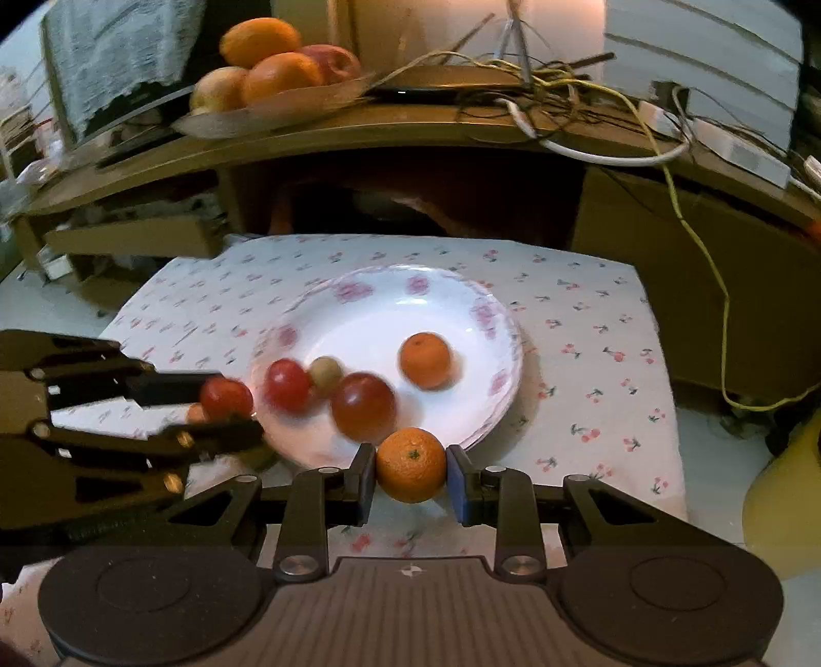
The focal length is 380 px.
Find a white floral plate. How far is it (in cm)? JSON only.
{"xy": [369, 318], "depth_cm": 30.1}
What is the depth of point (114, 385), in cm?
14.6
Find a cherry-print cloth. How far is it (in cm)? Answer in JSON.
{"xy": [590, 359], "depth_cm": 26.3}
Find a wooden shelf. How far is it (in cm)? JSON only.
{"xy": [410, 133], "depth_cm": 30.0}
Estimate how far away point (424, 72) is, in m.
0.411
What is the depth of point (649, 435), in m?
0.214
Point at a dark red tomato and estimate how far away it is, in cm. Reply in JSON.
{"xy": [363, 407], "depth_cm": 20.8}
